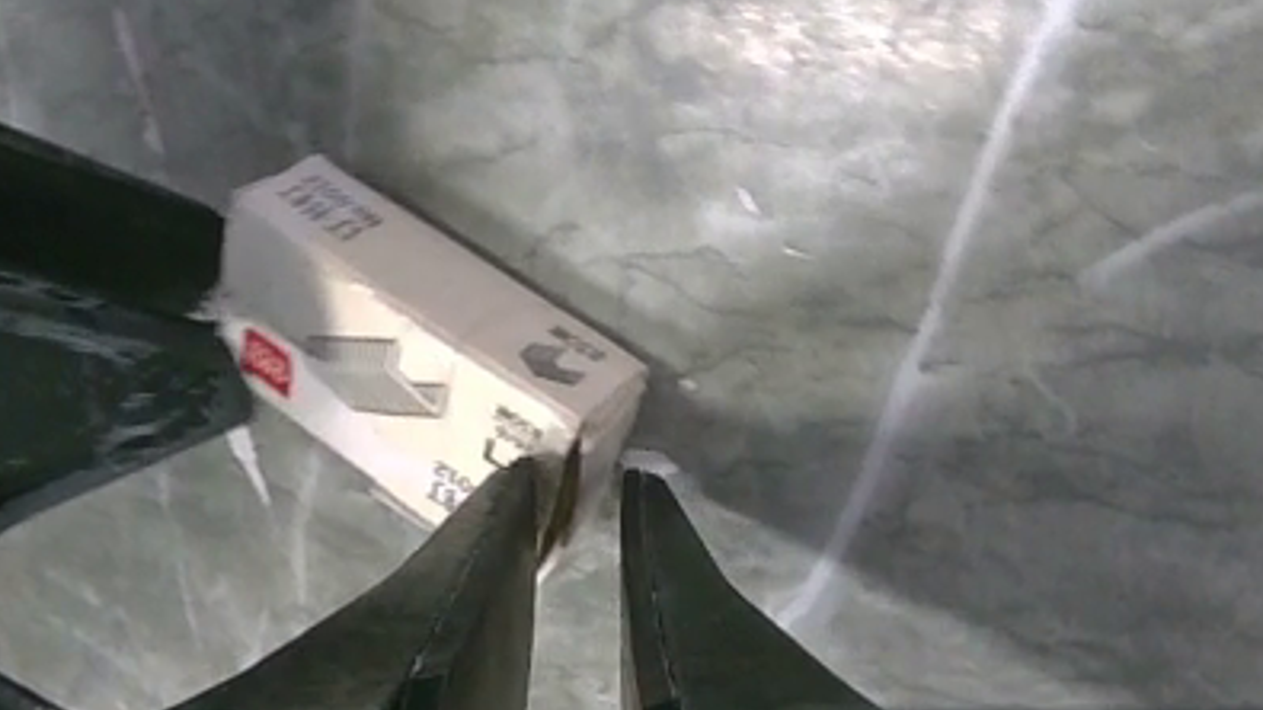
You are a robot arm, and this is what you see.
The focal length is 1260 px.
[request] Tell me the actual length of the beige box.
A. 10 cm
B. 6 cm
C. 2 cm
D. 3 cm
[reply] B
